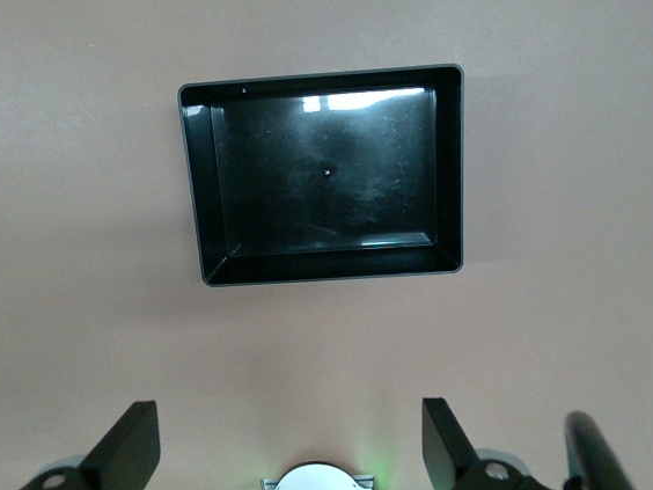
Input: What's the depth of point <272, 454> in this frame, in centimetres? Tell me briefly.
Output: 73.8 centimeters from the camera.
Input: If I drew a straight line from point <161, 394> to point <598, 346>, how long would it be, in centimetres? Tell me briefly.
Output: Looks like 68.0 centimeters.
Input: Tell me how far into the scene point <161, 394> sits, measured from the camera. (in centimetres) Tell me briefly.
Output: Depth: 71.5 centimeters.
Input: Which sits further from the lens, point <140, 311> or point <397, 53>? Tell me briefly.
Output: Point <140, 311> is deeper.
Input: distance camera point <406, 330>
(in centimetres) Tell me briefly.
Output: Its depth is about 67.6 centimeters.
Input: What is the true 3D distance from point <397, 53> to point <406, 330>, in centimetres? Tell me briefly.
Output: I get 39.0 centimeters.
